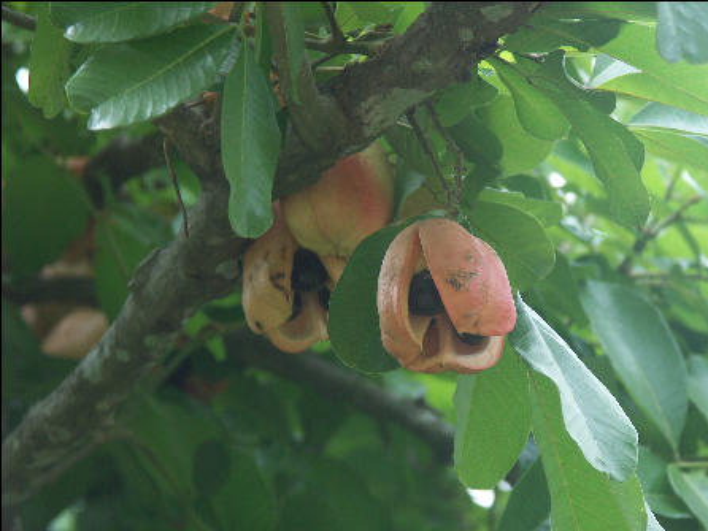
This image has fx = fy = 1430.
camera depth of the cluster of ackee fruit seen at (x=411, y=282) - 72.8 cm
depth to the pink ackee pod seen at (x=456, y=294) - 68.9 cm
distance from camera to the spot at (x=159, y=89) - 69.4 cm
